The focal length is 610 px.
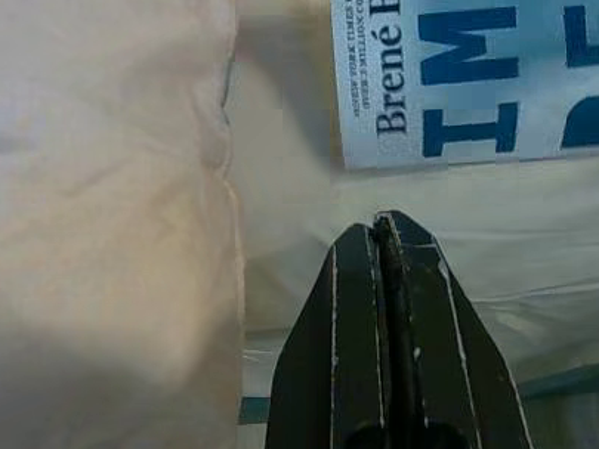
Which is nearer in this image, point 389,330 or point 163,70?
point 389,330

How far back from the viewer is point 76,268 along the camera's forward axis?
0.168 m

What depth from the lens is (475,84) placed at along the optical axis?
0.810 ft

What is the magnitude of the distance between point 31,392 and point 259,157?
13.6 cm

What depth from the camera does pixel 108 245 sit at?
172mm

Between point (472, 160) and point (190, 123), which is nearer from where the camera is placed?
point (190, 123)

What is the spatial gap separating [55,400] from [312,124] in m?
0.155

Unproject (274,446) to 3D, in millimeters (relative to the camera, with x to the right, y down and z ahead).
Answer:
(-3, 24, 68)

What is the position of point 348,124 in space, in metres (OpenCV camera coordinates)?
(0.021, -0.043, 0.259)

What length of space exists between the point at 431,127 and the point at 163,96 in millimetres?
114

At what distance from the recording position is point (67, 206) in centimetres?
17.1

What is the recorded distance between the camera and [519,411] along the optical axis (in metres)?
0.069

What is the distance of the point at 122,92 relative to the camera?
7.48 inches

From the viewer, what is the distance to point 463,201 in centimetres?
25.3

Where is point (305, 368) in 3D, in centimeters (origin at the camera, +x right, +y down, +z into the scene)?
(0.1, 1.8, 7.6)

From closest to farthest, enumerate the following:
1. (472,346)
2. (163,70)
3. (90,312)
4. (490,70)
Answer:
1. (472,346)
2. (90,312)
3. (163,70)
4. (490,70)

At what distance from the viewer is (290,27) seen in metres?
0.302

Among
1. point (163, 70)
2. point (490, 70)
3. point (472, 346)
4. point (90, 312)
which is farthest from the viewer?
point (490, 70)

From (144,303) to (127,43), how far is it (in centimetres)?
8.6

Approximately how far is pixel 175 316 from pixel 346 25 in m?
0.147

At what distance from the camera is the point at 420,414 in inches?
2.66

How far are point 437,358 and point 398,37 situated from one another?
0.671 feet

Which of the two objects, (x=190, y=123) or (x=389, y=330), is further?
(x=190, y=123)
